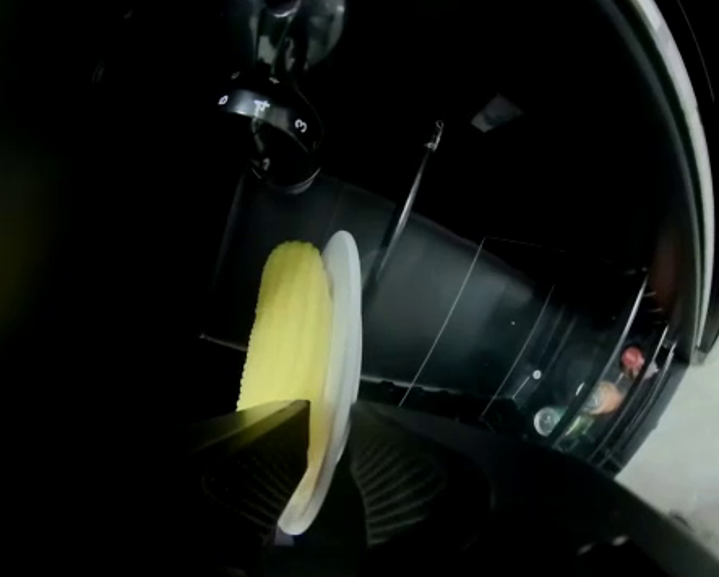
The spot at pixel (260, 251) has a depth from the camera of 30.2 centimetres.
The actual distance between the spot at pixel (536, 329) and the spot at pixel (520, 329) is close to 4.9 centimetres.
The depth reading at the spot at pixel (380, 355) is 38.3 centimetres.
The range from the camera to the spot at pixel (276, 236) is 30.0 centimetres.
